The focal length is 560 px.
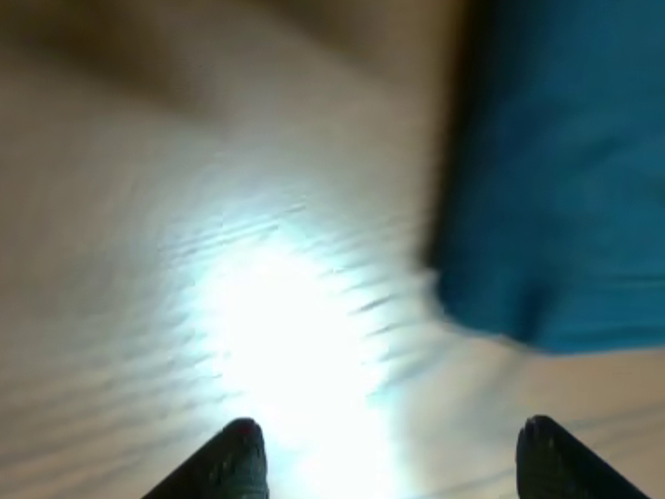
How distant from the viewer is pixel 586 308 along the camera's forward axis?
206 mm

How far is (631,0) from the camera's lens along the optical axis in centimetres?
16.1

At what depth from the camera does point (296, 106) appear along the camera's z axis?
0.156 metres

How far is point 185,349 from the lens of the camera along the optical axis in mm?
177

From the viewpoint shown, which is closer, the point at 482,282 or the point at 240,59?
the point at 240,59

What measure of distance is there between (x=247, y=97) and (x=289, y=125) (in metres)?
0.013

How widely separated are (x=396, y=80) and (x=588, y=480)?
0.396 feet

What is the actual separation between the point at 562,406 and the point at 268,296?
0.135 metres

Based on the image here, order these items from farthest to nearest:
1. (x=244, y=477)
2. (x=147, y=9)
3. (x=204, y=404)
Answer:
(x=204, y=404)
(x=147, y=9)
(x=244, y=477)

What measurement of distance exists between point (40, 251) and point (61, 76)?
0.046m

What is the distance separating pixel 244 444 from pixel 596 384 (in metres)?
0.189

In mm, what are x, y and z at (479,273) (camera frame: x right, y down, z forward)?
(51, 8, 189)

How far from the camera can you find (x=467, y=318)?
19.6 cm

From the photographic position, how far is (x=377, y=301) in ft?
0.609

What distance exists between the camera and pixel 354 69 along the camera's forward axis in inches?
6.09

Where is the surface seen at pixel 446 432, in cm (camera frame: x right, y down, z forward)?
(4.5, 7.2, 21.6)

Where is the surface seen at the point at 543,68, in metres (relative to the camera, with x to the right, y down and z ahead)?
(0.064, -0.055, 0.164)

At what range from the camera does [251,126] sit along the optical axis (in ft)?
0.509

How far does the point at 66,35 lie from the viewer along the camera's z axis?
5.44 inches

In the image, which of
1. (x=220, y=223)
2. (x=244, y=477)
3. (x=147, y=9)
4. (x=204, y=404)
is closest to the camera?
(x=244, y=477)

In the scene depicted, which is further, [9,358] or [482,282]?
[482,282]

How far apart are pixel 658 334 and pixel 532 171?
0.102 metres
